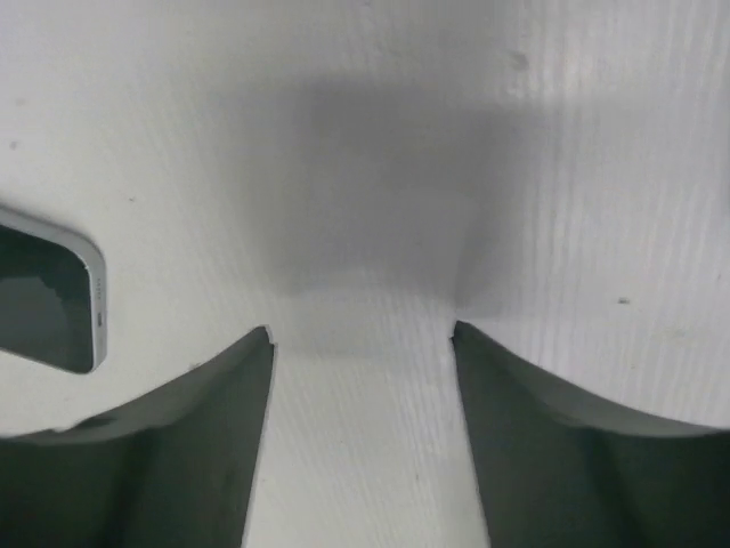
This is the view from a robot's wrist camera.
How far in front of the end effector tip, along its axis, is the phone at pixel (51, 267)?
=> About 2.9 centimetres along the axis.
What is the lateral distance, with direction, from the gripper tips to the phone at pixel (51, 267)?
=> It's 11.8 centimetres to the left.
